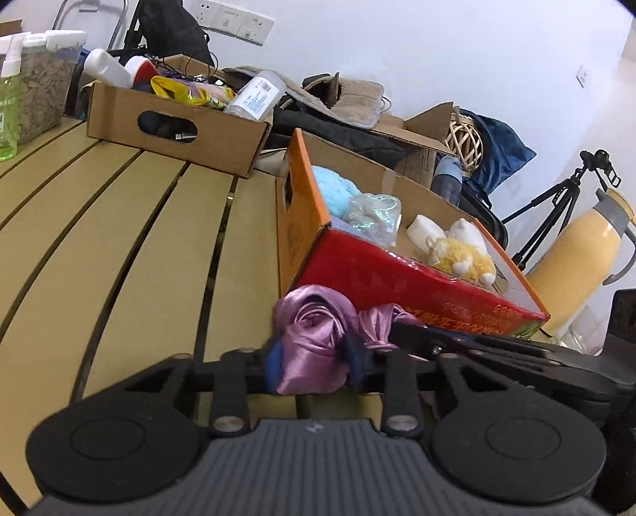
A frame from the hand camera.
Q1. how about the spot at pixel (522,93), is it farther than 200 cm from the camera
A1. no

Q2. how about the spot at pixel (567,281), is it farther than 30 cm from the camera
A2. yes

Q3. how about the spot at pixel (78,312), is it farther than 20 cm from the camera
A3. no

